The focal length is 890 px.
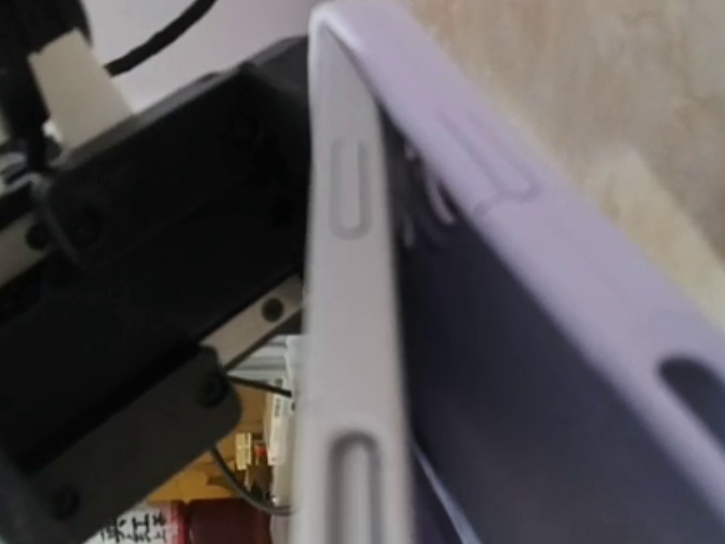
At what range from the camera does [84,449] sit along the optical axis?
0.559 feet

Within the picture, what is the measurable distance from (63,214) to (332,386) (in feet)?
0.365

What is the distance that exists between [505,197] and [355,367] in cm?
2.4

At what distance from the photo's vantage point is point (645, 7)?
0.607 feet

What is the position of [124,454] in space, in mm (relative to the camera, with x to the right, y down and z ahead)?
(-48, 37, 176)

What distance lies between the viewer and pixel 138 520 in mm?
902

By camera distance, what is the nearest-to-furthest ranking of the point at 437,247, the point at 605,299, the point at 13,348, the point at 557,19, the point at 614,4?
the point at 605,299 < the point at 437,247 < the point at 13,348 < the point at 614,4 < the point at 557,19

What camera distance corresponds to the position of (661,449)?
6.4 centimetres

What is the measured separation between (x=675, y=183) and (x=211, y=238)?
98 millimetres

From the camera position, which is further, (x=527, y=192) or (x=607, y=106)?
(x=607, y=106)

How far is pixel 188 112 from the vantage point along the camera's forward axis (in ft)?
0.569

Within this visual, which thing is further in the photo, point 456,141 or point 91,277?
point 91,277

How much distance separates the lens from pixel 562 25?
22.8 centimetres

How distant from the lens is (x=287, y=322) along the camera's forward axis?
8.10 inches

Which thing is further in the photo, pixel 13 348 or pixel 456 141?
pixel 13 348

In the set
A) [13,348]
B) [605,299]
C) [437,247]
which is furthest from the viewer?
[13,348]

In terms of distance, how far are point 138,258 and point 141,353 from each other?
0.021 metres

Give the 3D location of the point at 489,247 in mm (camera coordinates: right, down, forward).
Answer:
(11, -2, 80)

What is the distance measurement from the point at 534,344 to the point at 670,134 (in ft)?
0.386

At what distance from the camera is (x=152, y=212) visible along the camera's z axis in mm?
174

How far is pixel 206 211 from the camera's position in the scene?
0.598 feet

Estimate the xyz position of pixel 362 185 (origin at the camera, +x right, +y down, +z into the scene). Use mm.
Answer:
(0, -9, 88)

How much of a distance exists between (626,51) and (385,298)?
14.4cm
